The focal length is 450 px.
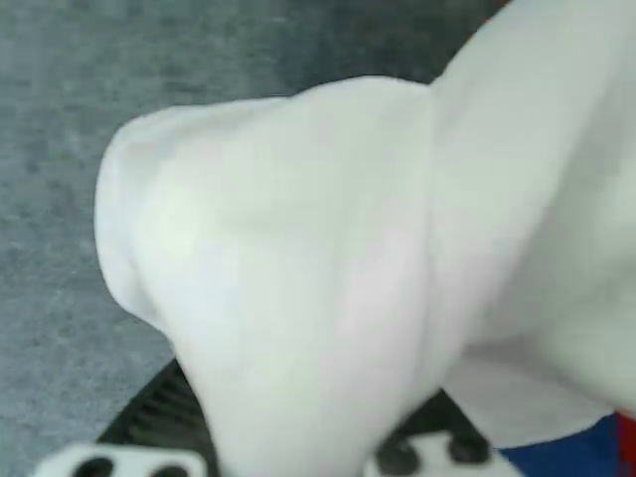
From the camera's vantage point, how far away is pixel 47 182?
183mm

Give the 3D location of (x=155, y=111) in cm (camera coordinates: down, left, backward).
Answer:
(-5.0, 6.2, -17.4)

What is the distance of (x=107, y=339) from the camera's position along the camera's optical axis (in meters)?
0.204

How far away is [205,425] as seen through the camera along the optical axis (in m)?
0.105

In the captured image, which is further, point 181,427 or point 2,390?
point 2,390

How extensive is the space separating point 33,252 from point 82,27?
0.094 meters

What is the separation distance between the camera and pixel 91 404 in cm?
21.4

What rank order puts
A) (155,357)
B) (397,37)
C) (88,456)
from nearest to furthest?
(88,456), (397,37), (155,357)

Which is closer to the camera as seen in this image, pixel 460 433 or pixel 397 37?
pixel 460 433

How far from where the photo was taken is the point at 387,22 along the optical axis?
0.164m

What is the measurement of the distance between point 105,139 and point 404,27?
12.2 centimetres

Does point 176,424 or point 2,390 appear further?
point 2,390

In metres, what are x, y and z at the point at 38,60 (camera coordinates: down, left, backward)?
(-0.068, 0.105, -0.170)

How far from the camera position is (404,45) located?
16.6 centimetres

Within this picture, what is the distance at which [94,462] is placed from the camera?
0.292ft

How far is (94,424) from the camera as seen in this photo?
218 mm

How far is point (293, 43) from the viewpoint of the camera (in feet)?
0.548

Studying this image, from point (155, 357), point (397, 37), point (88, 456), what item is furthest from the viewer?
point (155, 357)

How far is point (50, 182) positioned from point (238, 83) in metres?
0.087

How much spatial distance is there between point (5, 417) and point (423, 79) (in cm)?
24.6

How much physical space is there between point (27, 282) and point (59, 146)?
6.3 cm

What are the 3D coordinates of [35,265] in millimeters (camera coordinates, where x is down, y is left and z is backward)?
(11, 121, -193)
